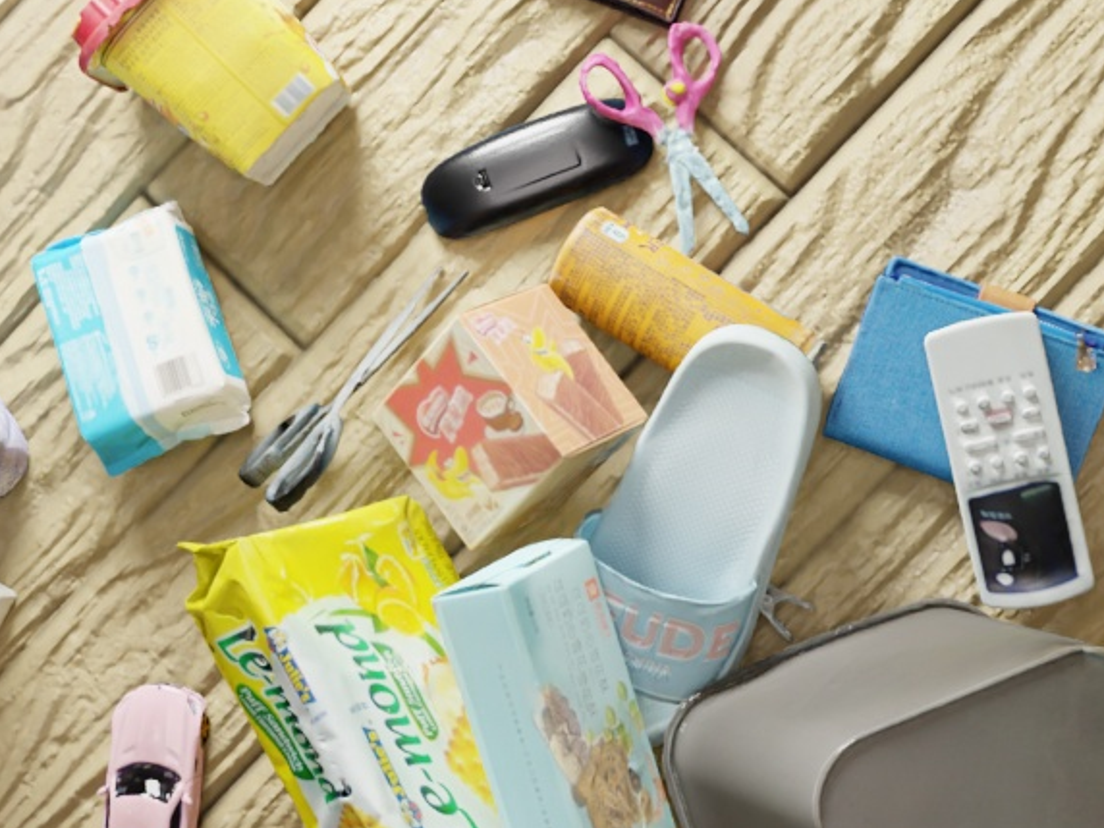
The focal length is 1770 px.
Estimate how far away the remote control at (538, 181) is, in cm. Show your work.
Opposite edges: (427, 221), (653, 137)
True size parallel to the image plane ~ 13.5 cm
Size in the image = sqrt((653 - 427)**2 + (221 - 137)**2) = 241 px
Depth = focal length * true size / size in the image = 1770 * 13.5 / 241 = 99.1 cm
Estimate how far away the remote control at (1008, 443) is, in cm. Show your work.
Opposite edges: (978, 317), (1040, 607)
True size parallel to the image plane ~ 15.1 cm
Size in the image = sqrt((1040 - 978)**2 + (607 - 317)**2) = 297 px
Depth = focal length * true size / size in the image = 1770 * 15.1 / 297 = 90.0 cm
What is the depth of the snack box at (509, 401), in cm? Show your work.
Opposite edges: (411, 476), (592, 340)
True size parallel to the image plane ~ 11.9 cm
Size in the image = sqrt((592 - 411)**2 + (476 - 340)**2) = 226 px
Depth = focal length * true size / size in the image = 1770 * 11.9 / 226 = 93.2 cm
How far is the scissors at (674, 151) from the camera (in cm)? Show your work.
Opposite edges: (669, 26), (746, 234)
True size parallel to the image plane ~ 12.2 cm
Size in the image = sqrt((746 - 669)**2 + (234 - 26)**2) = 222 px
Depth = focal length * true size / size in the image = 1770 * 12.2 / 222 = 97.3 cm
